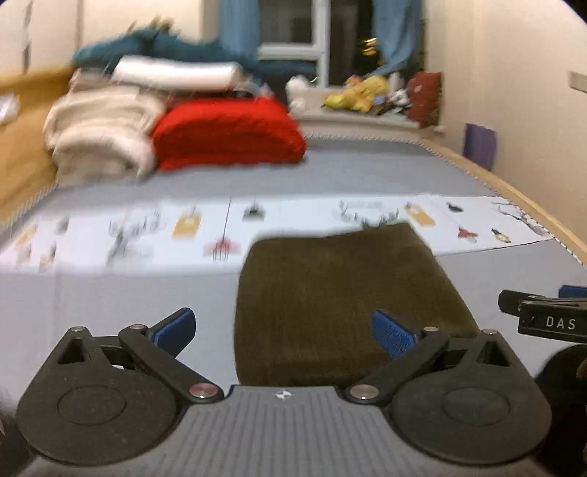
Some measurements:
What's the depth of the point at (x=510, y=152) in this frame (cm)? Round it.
107 cm
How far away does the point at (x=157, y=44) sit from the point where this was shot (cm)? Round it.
85 cm
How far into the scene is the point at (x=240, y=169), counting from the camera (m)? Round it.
0.99 m
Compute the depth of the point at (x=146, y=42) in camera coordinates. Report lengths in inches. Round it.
33 in
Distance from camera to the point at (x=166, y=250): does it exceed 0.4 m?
Yes
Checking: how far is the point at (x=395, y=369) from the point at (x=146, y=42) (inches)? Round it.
53 in
